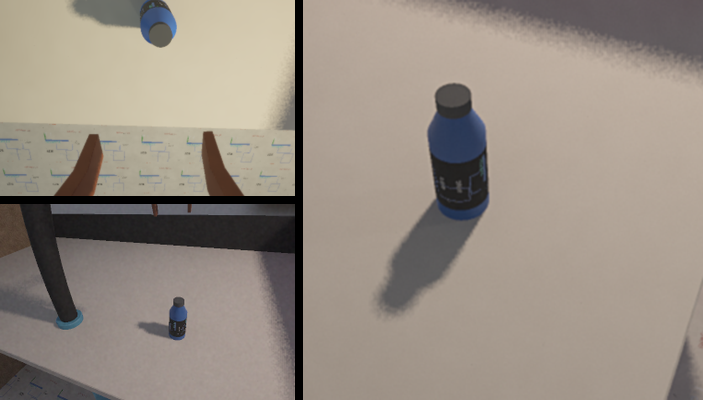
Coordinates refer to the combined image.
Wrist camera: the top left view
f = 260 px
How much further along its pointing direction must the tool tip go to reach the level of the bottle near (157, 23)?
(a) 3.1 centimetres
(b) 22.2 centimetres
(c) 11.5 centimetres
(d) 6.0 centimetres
(b)

